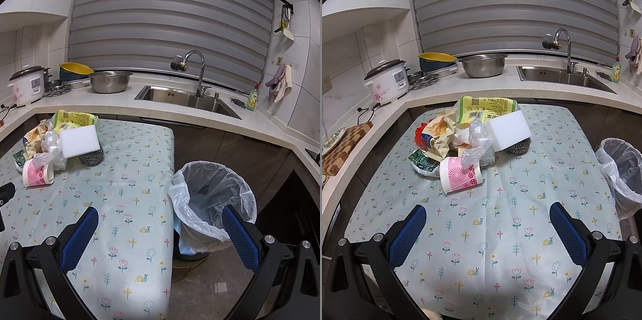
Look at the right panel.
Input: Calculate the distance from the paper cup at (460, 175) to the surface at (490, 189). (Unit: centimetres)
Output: 7.1cm
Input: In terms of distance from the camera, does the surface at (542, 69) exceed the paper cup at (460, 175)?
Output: yes
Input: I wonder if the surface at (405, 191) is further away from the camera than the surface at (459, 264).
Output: yes
